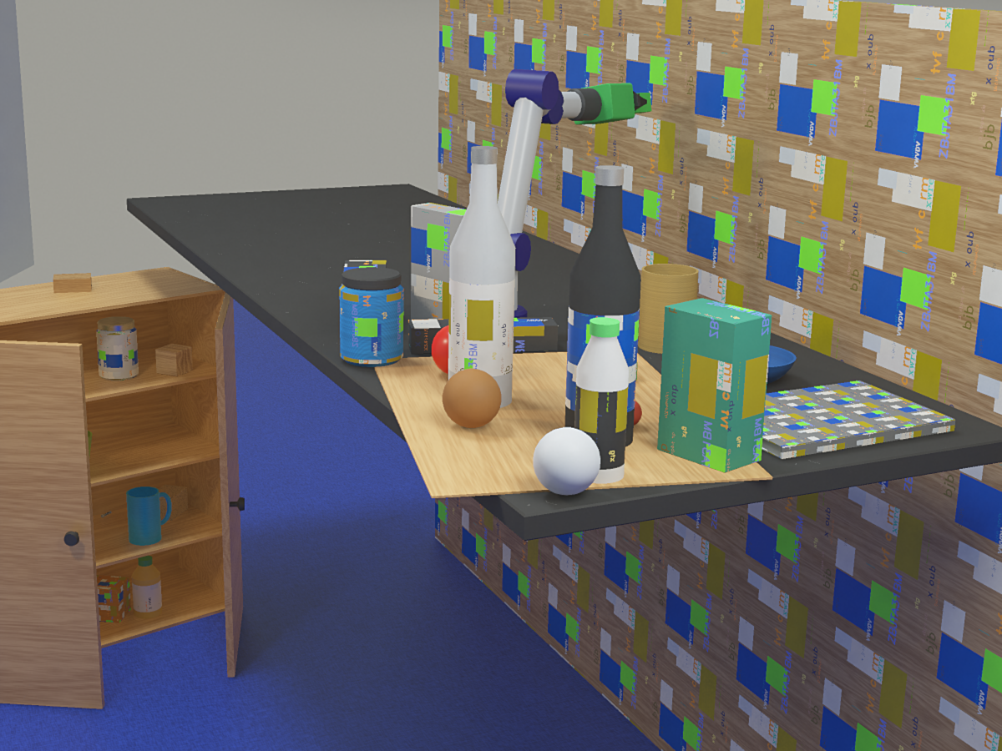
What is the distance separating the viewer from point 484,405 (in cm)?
161.0

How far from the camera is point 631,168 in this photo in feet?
8.373

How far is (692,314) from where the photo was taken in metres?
1.512

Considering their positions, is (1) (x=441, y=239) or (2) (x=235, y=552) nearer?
(1) (x=441, y=239)

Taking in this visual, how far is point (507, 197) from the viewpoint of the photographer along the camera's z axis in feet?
6.588

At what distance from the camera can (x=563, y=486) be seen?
1.421m

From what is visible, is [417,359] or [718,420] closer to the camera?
[718,420]

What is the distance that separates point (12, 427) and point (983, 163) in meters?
1.724

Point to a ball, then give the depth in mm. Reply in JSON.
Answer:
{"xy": [472, 398], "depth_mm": 1605}

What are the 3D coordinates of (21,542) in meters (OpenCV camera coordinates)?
(-0.882, 0.308, 2.681)

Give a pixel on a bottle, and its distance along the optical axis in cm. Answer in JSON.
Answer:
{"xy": [483, 281], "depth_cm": 166.5}

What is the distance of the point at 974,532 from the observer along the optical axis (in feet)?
6.114

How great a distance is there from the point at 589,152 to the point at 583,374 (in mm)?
1293

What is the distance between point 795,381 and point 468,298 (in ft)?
1.510

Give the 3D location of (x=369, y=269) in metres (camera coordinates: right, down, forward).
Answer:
(-0.170, -0.137, 1.889)

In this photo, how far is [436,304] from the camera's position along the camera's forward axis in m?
2.041

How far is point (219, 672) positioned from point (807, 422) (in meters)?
1.657

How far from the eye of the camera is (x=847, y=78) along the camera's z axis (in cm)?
199.9
